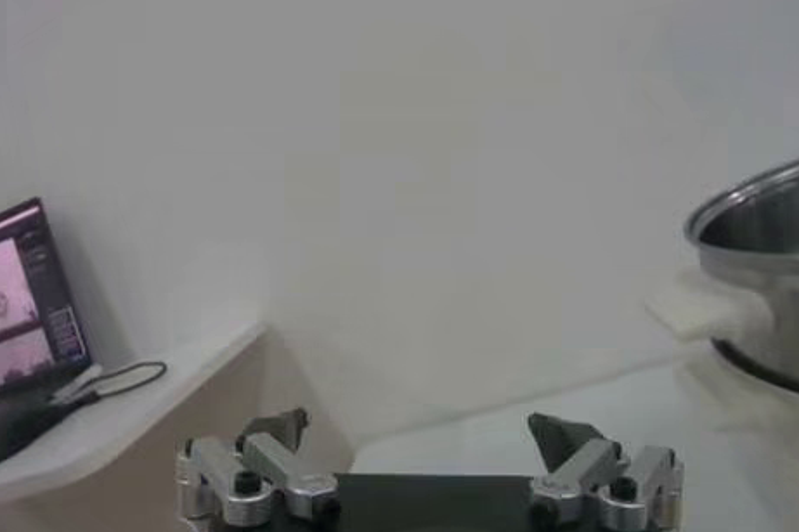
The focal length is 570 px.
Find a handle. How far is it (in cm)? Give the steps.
Position in the image: (704, 309)
Endpoints: (645, 304), (766, 304)
Size in the image = 766 - 645 = 121 px
Physical size ≈ 6.6 cm
Depth = focal length · physical size / size in the image = 570 · 6.6 / 121 = 31.1 cm
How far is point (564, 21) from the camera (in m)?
0.621
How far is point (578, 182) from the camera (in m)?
0.655
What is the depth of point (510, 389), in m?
0.720
